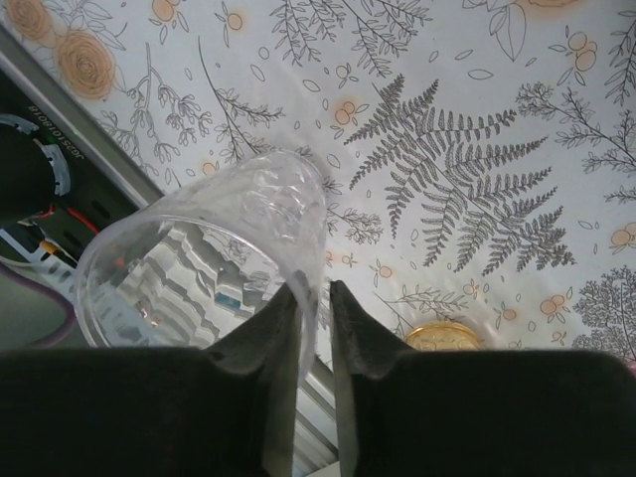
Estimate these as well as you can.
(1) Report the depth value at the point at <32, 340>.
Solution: Close to 36.1 centimetres.
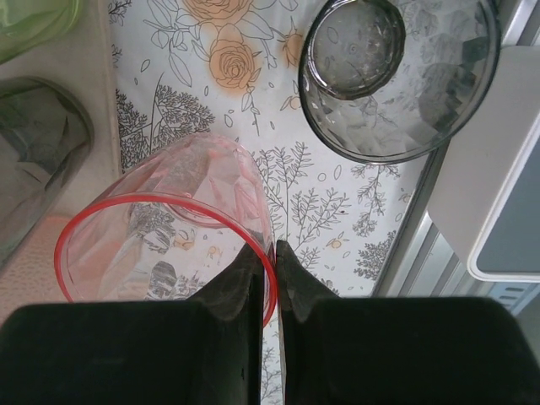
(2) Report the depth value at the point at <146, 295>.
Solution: Close to 14.6 centimetres.
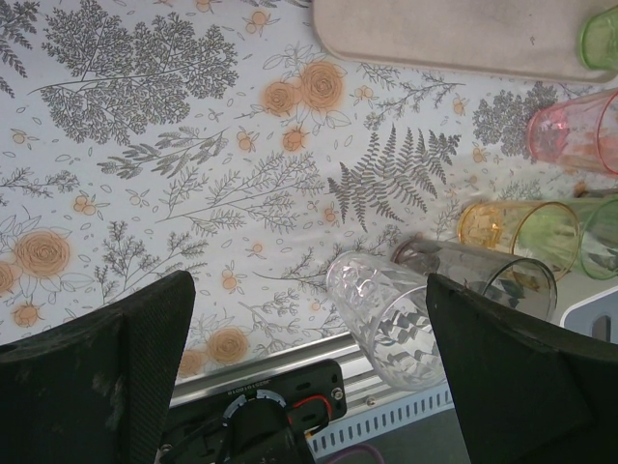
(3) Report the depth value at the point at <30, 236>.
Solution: Close to 30.7 centimetres.
